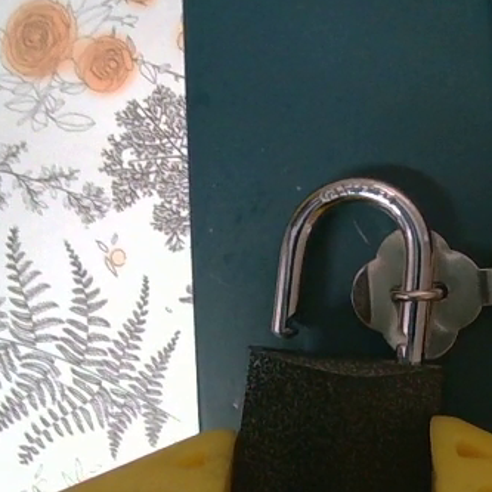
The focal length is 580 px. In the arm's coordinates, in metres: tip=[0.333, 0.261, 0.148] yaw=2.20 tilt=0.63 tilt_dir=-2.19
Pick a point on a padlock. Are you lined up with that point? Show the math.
Padlock: at (333, 472)
Spot straight below the gripper: (326, 454)
Error right in the image ≈ 0.002 m
Error up in the image ≈ -0.002 m
Image right, in the arm's axes = (cos(yaw), sin(yaw)) = (cos(2.20), sin(2.20)) = (-0.589, 0.808)
Image up, in the arm's axes = (-sin(yaw), cos(yaw)) = (-0.808, -0.589)
Move = error right · image right + error up · image up = 0.002 · (-0.589, 0.808) + (-0.002) · (-0.808, -0.589) = (0.000, 0.003) m
New position = tip + move = (0.333, 0.261) + (0.000, 0.003) = (0.333, 0.264) m
Length of the move = √(0.000² + 0.003²) = 0.003 m
Lined up (within 0.02 m)? 0.003 < 0.02, so yes
